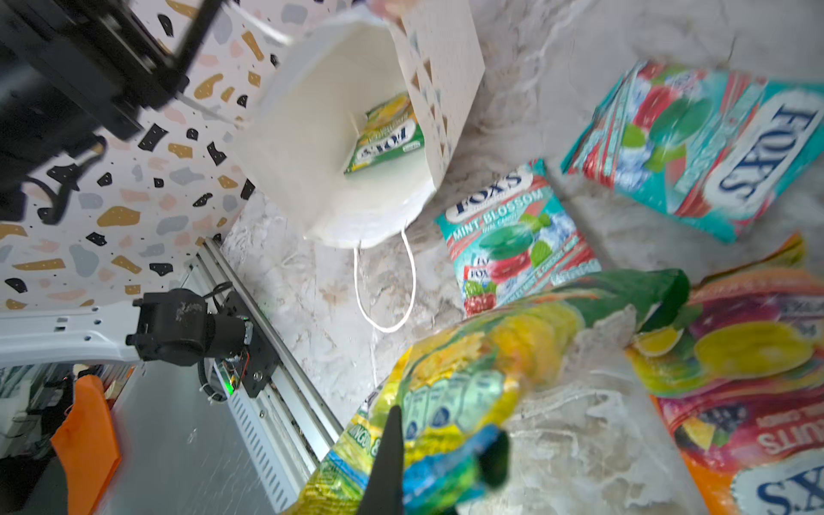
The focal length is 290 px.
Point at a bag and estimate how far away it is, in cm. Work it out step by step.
Pixel: (702, 142)
Opposite edges: (668, 214), (729, 71)
Size in the image = sqrt((729 - 668)^2 + (214 - 71)^2) = 155 px
Physical size: about 12.2 cm
Distance = focal length * physical size / size in the image = 290 * 12.2 / 155 = 22.8 cm
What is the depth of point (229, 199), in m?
0.68
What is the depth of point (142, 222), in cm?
59.0
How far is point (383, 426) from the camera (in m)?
0.09
